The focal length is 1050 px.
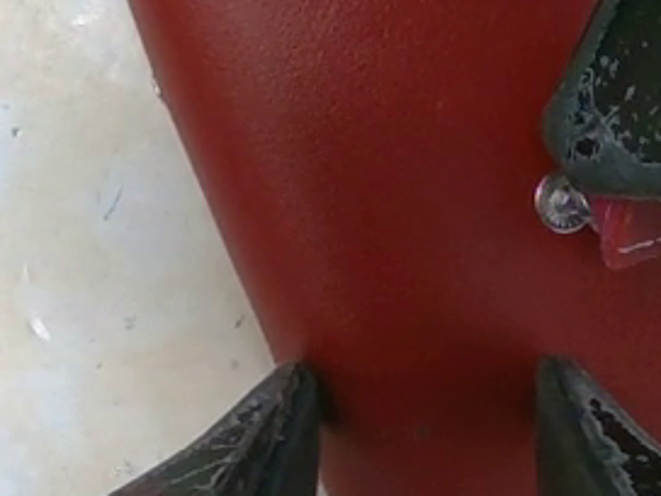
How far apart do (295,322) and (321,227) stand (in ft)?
0.05

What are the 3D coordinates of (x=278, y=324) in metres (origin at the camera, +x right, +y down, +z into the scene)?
(-0.007, 0.011, 0.149)

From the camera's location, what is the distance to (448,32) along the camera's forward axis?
138 mm

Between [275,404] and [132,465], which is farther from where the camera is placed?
[132,465]

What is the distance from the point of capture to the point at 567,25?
13.9cm

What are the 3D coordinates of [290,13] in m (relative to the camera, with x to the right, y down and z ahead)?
(-0.005, -0.030, 0.136)

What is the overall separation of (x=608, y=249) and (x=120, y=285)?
71mm

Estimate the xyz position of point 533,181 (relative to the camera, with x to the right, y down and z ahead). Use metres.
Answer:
(0.028, -0.009, 0.142)

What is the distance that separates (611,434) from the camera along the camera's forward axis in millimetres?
113

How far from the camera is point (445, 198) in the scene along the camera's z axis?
142mm

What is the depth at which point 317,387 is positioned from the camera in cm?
14.0

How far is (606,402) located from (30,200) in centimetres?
8.6

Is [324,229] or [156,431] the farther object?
[156,431]

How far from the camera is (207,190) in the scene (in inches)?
5.84

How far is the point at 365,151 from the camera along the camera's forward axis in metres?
0.14

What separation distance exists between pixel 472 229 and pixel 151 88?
5.2 centimetres

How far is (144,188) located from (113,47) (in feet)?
0.07

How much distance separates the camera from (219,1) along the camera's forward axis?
136 mm

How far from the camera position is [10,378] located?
159mm

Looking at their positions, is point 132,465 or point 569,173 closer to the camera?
point 569,173

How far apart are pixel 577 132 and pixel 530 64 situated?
1.6 cm
